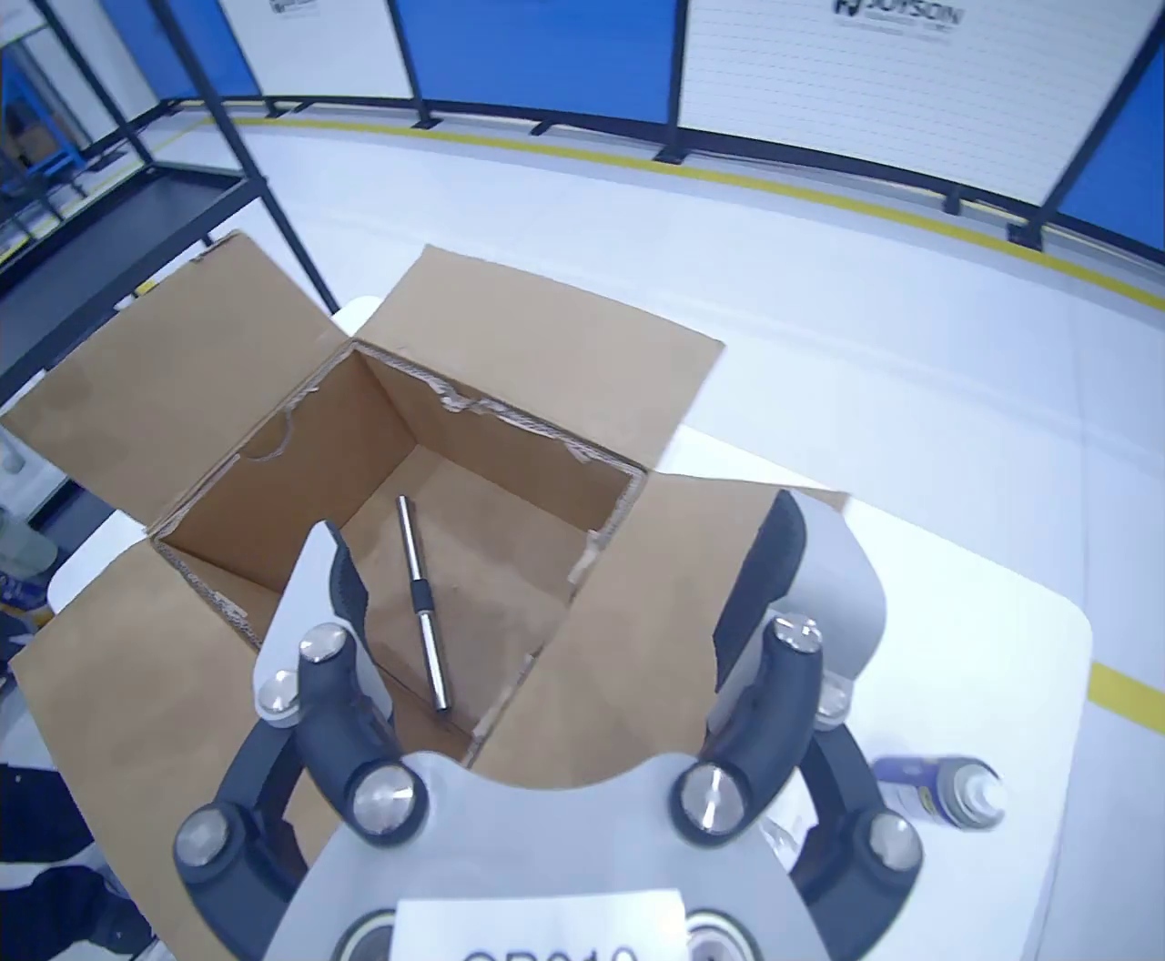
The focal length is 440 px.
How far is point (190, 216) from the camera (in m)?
0.600
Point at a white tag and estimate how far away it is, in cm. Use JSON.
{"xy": [641, 925], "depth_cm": 4.9}
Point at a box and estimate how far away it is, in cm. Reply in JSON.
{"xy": [523, 405], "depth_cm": 34.1}
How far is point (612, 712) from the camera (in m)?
0.228
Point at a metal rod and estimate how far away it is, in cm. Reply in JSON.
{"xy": [422, 595], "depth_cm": 41.9}
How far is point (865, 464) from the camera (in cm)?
120.1
